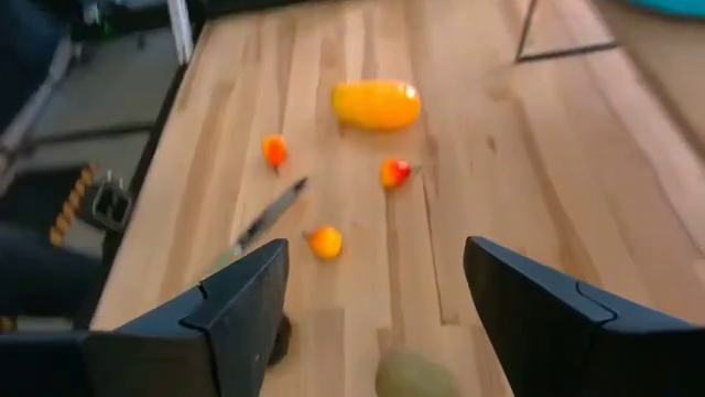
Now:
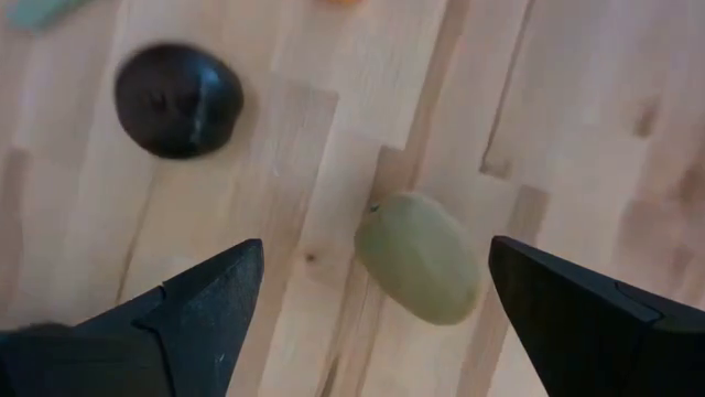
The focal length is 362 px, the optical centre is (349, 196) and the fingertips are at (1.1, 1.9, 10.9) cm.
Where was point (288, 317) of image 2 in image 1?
out of view
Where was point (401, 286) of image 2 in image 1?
out of view
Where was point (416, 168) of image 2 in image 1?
[403, 334]
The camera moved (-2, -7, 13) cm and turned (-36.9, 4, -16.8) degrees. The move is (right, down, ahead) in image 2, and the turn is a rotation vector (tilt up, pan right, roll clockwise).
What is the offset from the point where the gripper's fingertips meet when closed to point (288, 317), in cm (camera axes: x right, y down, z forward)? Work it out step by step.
Same point in image 1: out of view, so can't triangulate
Estimated depth ≈ 20.7 cm
Right of the camera = (x − centre x) × depth ÷ focal length = (288 − 349) × 20.7 ÷ 362 = -3.5 cm
Down from the camera = (y − centre y) × depth ÷ focal length = (317 − 196) × 20.7 ÷ 362 = 6.9 cm
From the fingertips = (right, down, depth) − fingertips = (-3.5, 6.9, 20.7) − (1.1, 1.9, 10.9) = (-4.6, 5.0, 9.8) cm
Between the fingers? no
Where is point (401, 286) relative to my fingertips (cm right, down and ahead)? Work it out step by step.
Same point in image 1: out of view, so can't triangulate
Estimated depth ≈ 16.3 cm
Right of the camera = (x − centre x) × depth ÷ focal length = (401 − 349) × 16.3 ÷ 362 = 2.3 cm
Down from the camera = (y − centre y) × depth ÷ focal length = (286 − 196) × 16.3 ÷ 362 = 4.1 cm
From the fingertips = (right, down, depth) − fingertips = (2.3, 4.1, 16.3) − (1.1, 1.9, 10.9) = (1.2, 2.2, 5.4) cm
Between the fingers? no
